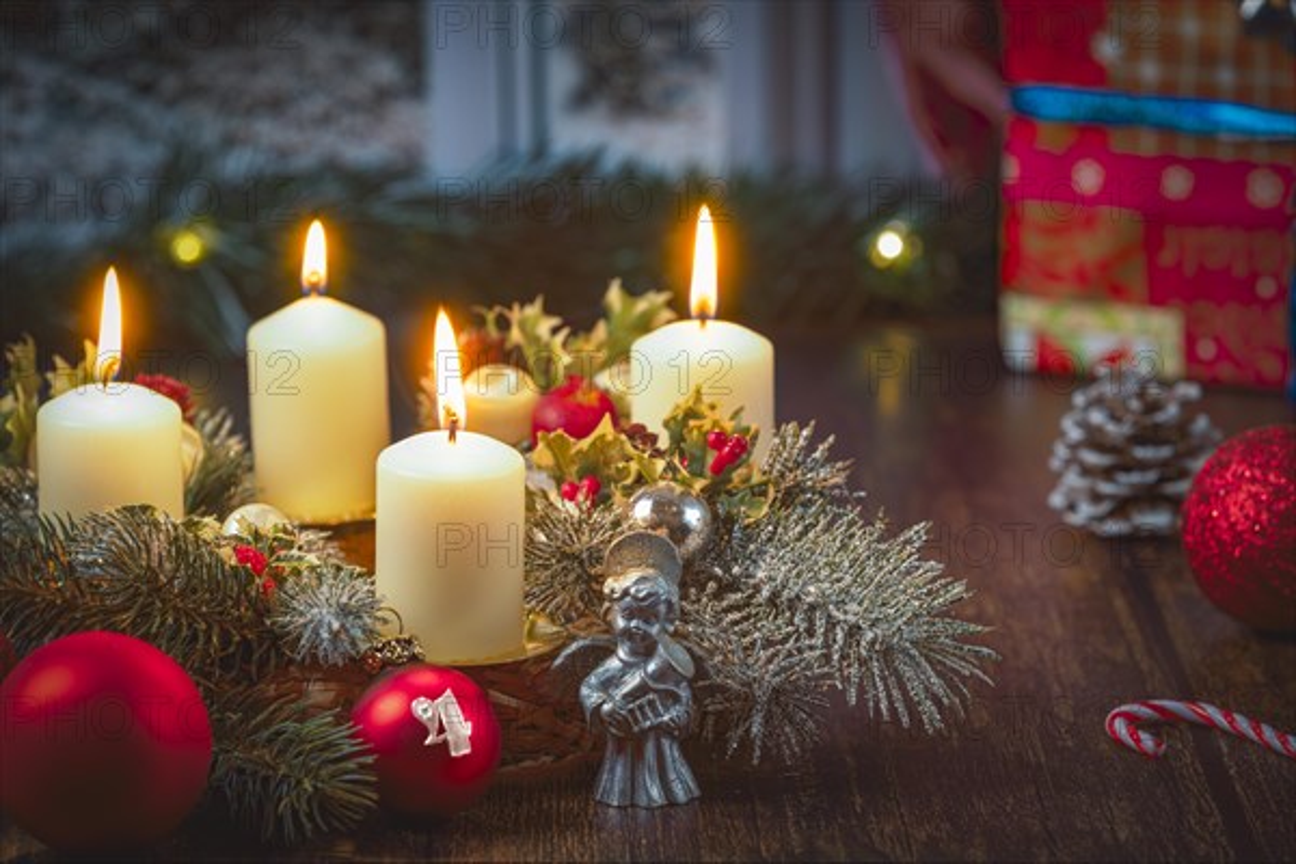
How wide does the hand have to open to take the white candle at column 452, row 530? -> Somewhere near 0.048m.
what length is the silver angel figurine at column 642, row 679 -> It comes to about 0.089m.
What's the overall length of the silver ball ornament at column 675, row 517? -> I'd put the silver ball ornament at column 675, row 517 at 0.029m.
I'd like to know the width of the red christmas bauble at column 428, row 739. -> 0.049m
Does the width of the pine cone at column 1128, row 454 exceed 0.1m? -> no
